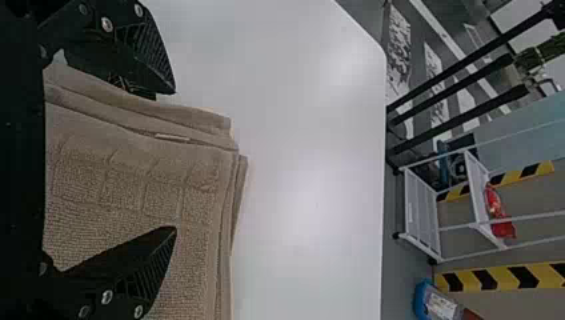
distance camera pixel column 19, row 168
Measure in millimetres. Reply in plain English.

Roughly 93 millimeters.

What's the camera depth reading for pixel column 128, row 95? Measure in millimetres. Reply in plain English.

Estimated at 256 millimeters.

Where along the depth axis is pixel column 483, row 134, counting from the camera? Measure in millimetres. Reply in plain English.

Around 2244 millimeters.

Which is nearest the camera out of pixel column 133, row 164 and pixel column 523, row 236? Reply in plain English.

The closer one is pixel column 133, row 164.

